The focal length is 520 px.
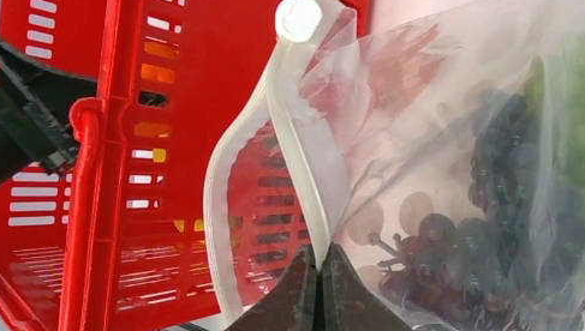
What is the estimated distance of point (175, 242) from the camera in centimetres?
33.4

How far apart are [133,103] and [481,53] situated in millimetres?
225

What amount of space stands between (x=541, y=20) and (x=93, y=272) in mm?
318

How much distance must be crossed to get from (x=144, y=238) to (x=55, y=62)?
0.302m

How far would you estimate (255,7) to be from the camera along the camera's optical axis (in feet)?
1.205

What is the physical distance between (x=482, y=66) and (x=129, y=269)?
0.257 metres

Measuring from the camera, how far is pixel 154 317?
0.332m

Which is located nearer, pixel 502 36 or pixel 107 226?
pixel 107 226

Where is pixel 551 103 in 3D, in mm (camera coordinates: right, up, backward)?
(154, 37, -307)

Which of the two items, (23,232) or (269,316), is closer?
(269,316)

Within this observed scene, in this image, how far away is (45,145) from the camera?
1.208ft

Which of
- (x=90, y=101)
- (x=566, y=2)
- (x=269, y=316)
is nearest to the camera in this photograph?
(x=269, y=316)

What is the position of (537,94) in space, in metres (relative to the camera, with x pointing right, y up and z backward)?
(0.148, 0.044, -0.313)

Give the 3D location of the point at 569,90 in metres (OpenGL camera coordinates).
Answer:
(0.165, 0.045, -0.307)

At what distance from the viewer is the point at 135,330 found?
12.67 inches

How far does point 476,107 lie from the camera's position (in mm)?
315

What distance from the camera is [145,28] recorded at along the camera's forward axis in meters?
0.305

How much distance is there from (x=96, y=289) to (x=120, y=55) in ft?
0.433

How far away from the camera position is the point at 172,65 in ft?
1.059

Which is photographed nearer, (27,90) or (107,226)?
(107,226)

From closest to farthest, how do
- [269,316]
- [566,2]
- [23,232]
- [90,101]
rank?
[269,316] → [90,101] → [566,2] → [23,232]

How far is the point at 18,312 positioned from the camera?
1.228ft

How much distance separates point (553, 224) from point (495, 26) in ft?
0.486
